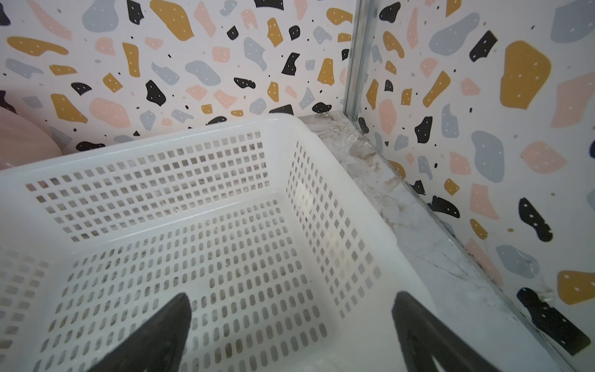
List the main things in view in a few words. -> Plastic basket, patterned walls, marbled surface, dark gripper fingers
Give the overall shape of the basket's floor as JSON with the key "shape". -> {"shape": "rectangular"}
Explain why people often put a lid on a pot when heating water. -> A lid keeps heat in, so the water boils faster.
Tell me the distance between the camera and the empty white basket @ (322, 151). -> about 21 centimeters
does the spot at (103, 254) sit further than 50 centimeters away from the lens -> nope
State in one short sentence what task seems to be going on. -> The gripper is held over an empty basket, perhaps to put something in it or move it.
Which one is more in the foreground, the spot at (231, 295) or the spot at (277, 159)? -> the spot at (231, 295)
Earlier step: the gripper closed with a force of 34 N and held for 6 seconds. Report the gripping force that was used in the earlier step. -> The gripper closed with a force of 34 N.
